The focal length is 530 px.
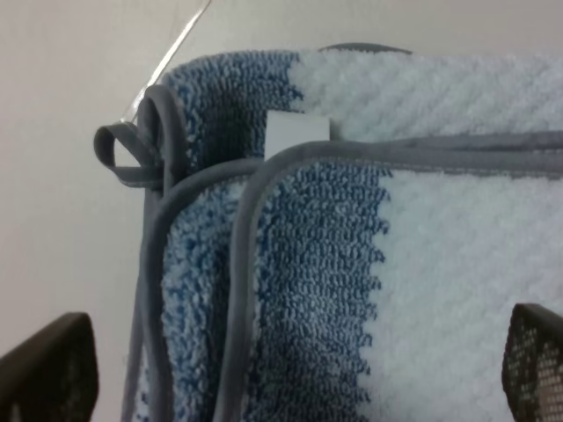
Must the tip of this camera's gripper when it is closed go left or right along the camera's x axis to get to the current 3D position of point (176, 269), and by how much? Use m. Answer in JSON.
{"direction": "left", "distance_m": 0.038}

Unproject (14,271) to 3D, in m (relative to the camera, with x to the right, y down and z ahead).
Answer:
(-0.126, 0.026, 0.254)

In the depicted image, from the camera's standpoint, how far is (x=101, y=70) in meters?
0.238

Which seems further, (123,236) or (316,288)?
(123,236)

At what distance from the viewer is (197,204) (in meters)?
0.179

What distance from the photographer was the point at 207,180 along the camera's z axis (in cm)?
18.0

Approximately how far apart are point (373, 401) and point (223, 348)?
0.162 feet

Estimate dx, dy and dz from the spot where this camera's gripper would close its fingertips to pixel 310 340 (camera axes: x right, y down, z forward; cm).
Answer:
(0.5, 0.9, 4.7)

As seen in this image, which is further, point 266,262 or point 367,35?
point 367,35

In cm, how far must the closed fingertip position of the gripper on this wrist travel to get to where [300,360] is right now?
5.0

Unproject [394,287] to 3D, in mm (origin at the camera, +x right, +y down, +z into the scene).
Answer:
(35, 22, 163)

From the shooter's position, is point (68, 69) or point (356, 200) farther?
point (68, 69)

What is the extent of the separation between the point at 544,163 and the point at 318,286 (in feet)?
0.243

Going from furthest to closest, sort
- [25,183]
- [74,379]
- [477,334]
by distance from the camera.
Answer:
[25,183], [477,334], [74,379]

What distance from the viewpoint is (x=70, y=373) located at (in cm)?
10.6

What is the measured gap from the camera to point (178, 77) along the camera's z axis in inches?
6.69

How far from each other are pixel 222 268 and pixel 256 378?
1.43 inches

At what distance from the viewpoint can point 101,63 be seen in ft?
0.780

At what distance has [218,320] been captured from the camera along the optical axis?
0.170m

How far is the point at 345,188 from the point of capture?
0.165m

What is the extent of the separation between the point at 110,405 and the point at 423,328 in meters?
0.159

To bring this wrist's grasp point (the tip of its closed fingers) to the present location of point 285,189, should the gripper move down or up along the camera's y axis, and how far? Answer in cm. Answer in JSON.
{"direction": "up", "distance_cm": 3.9}

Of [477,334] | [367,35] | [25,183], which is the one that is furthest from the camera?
[25,183]

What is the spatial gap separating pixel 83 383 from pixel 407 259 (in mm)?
97

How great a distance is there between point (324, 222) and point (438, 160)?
39 mm

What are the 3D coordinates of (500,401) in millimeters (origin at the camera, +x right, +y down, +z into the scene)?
(62, 52, 150)

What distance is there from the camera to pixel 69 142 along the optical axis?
24.4 centimetres
